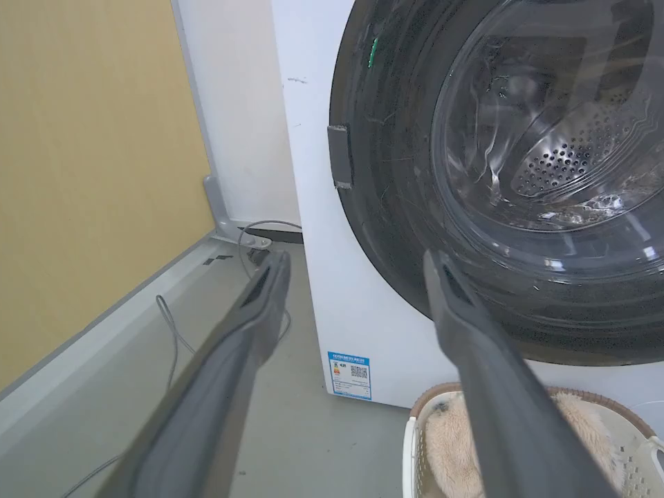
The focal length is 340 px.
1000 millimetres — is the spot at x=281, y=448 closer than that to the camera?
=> Yes
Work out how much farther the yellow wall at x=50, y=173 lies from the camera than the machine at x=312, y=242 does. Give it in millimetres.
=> 227
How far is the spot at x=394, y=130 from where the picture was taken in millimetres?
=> 320
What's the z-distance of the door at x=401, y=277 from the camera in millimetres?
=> 385
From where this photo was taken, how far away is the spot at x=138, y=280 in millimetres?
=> 896
